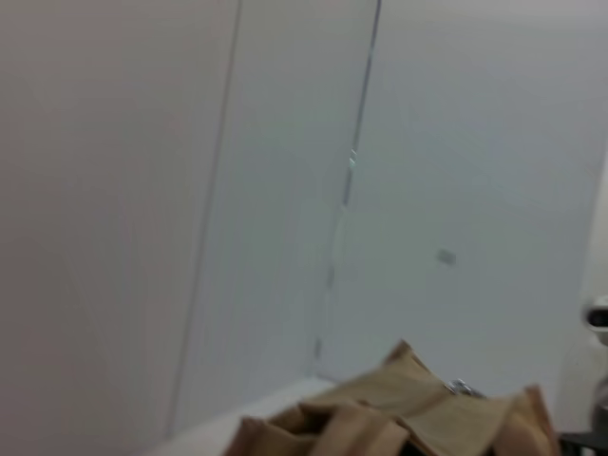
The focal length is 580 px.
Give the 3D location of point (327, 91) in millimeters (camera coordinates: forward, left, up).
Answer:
(915, -47, 220)

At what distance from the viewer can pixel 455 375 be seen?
0.972 metres

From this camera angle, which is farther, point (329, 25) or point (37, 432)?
point (329, 25)

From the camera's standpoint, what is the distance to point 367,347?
1028mm

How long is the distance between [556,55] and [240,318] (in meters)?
0.625

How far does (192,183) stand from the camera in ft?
2.153

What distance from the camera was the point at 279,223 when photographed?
0.853m

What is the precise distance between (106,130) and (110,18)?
0.322 ft

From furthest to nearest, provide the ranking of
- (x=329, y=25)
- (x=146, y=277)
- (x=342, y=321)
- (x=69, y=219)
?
(x=342, y=321)
(x=329, y=25)
(x=146, y=277)
(x=69, y=219)

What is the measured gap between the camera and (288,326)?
938 millimetres

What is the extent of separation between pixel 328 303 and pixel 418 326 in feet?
0.543

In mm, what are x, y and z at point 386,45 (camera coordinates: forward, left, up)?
(1014, -154, 323)

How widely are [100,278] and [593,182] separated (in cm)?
73.0

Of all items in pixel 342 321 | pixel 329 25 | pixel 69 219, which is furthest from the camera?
pixel 342 321

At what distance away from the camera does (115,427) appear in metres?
0.619

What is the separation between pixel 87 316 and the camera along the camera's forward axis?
0.554 m

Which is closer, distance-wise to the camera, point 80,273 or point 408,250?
point 80,273

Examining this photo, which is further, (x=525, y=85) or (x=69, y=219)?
(x=525, y=85)

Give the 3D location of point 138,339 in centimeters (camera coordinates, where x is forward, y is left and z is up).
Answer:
(62.4, 17.1, -11.7)

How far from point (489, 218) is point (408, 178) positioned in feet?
0.487

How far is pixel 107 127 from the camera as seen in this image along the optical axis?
53.4cm

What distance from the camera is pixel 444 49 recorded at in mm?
971

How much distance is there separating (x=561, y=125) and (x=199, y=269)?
60.3 cm
